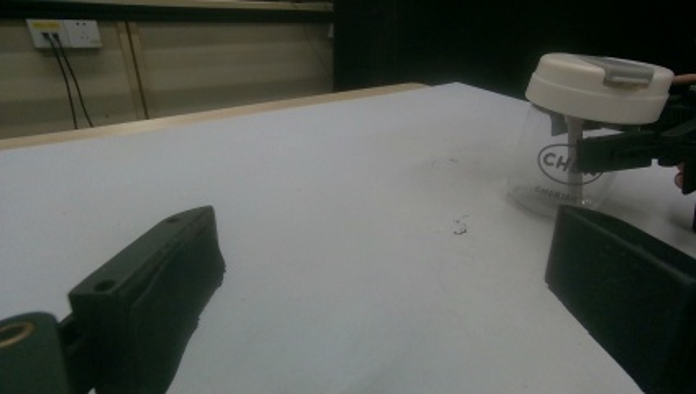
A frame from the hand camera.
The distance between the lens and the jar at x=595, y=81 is 0.23 metres.
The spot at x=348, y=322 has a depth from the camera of 0.18 metres.
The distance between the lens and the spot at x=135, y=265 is 0.06 metres.
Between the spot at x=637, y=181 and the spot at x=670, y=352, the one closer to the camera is the spot at x=670, y=352.
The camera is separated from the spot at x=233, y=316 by 0.18 metres.
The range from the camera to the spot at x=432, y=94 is 0.59 metres.
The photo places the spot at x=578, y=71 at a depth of 0.23 metres.
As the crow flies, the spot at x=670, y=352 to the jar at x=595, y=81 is 0.22 metres.
